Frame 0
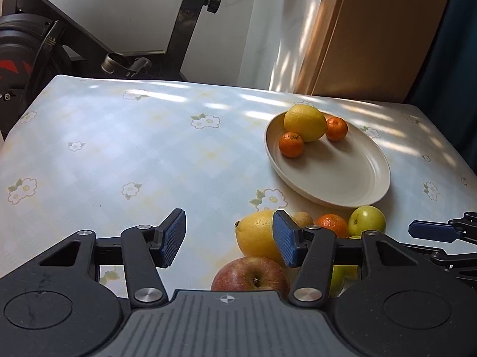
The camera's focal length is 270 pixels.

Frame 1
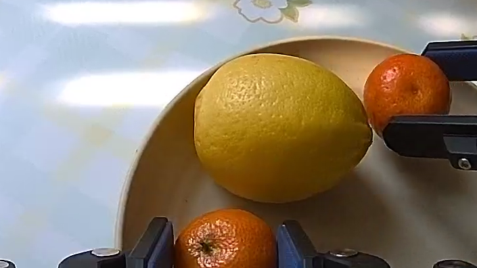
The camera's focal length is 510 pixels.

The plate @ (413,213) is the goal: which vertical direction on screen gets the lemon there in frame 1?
down
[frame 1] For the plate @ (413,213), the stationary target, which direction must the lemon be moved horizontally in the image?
right
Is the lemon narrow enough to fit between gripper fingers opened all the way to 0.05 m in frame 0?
no
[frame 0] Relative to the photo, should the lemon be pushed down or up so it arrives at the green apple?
down
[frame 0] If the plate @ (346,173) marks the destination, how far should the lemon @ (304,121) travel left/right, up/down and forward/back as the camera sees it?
right 0.064 m, then down 0.074 m, then back 0.003 m
